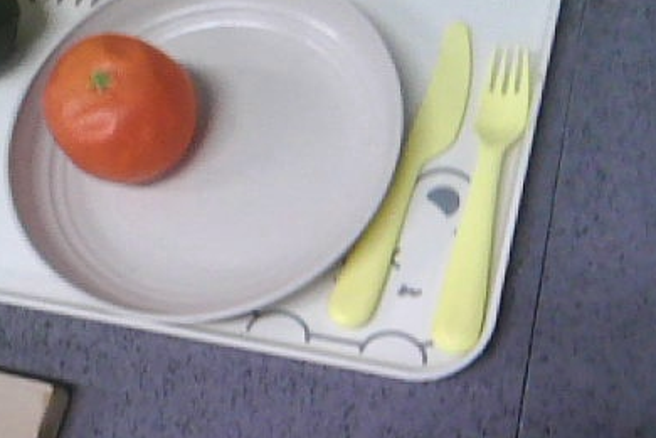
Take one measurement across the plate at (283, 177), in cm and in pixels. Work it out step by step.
True size ≈ 19.8 cm
Opposite edges: (26, 233), (387, 52)
Size in pixels = sqrt((387 - 26)^2 + (233 - 52)^2) = 404 px
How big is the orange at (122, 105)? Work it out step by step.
True size ≈ 6.5 cm
Opposite edges: (84, 169), (156, 50)
Size in pixels = sqrt((156 - 84)^2 + (169 - 50)^2) = 139 px
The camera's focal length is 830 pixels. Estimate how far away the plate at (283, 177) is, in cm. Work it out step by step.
Depth = focal length * true size / size in pixels = 830 * 19.8 / 404 = 40.7 cm
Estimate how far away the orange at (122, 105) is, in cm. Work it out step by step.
Depth = focal length * true size / size in pixels = 830 * 6.5 / 139 = 38.8 cm
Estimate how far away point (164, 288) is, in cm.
40.7
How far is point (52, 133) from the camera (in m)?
0.391
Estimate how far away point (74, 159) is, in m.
0.393
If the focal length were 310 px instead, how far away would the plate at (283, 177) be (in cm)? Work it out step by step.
Depth = focal length * true size / size in pixels = 310 * 19.8 / 404 = 15.2 cm
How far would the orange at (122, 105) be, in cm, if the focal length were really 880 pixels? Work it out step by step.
Depth = focal length * true size / size in pixels = 880 * 6.5 / 139 = 41.2 cm
